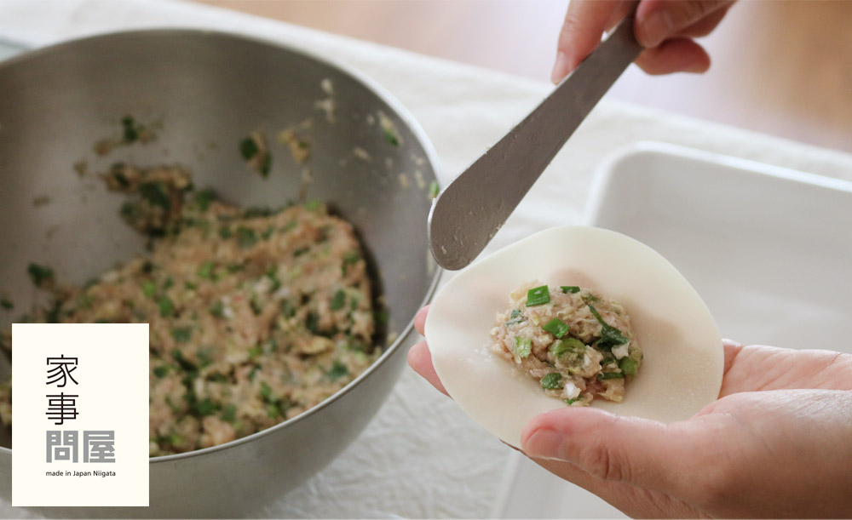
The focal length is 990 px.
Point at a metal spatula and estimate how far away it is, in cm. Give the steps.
Position in the image: (522, 156)
Endpoints: (434, 256), (631, 18)
Apparent span = √((631 - 434)² + (256 - 18)²) = 309 px
True span ≈ 9.6 cm
Distance = focal length · true span / apparent span = 990 · 9.6 / 309 = 30.8 cm
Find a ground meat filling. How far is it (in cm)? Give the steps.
Position in the image: (569, 341)
Endpoints: (499, 312), (636, 372)
Apparent span = √((636 - 499)² + (372 - 312)²) = 150 px
True span ≈ 4.6 cm
Distance = focal length · true span / apparent span = 990 · 4.6 / 150 = 30.4 cm
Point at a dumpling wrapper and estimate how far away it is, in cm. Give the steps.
Position in the image: (586, 267)
Endpoints: (425, 328), (716, 328)
Apparent span = 716 - 425 = 291 px
True span ≈ 9.5 cm
Distance = focal length · true span / apparent span = 990 · 9.5 / 291 = 32.3 cm
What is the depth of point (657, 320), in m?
0.325
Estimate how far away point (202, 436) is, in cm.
37.7
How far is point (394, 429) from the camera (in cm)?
39.8
